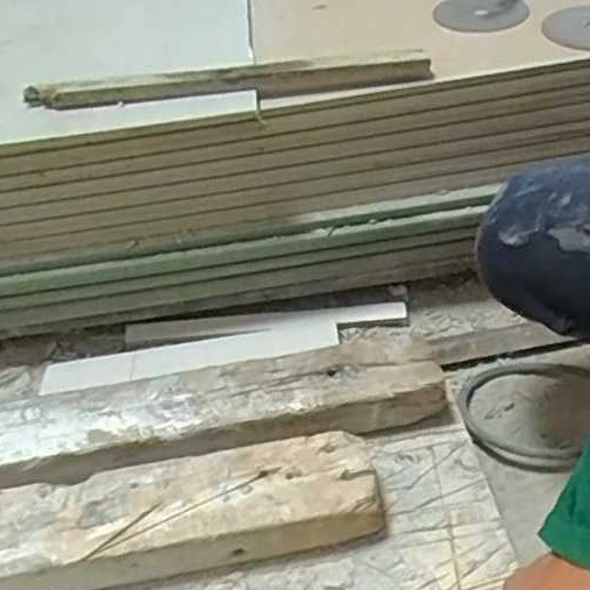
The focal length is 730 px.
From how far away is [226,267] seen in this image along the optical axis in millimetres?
752

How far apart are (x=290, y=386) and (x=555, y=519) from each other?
268 mm

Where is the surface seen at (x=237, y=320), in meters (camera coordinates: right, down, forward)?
(-0.062, 0.027, 0.803)

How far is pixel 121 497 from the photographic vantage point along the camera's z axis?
568 millimetres

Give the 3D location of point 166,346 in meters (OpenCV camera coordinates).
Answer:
(-0.136, 0.054, 0.791)

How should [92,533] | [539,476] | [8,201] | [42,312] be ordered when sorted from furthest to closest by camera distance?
[42,312]
[8,201]
[539,476]
[92,533]

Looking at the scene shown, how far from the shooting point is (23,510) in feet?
1.869

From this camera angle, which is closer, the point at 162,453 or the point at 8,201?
the point at 162,453

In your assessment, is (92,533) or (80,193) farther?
(80,193)

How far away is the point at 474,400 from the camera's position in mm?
691

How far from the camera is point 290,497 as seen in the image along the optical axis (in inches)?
21.70

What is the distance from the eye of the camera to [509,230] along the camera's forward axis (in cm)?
50.7

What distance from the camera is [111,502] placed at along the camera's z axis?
566 millimetres

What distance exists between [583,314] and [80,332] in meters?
0.523

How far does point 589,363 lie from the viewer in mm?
713

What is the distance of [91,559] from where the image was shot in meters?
0.538

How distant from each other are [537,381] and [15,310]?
1.725 ft

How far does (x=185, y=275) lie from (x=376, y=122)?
0.247 meters

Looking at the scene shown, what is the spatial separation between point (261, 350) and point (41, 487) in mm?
286

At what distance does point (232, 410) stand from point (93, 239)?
0.232 m

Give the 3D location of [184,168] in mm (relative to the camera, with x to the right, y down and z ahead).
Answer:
(-102, -118, 680)

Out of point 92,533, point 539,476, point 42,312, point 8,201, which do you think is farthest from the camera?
point 42,312
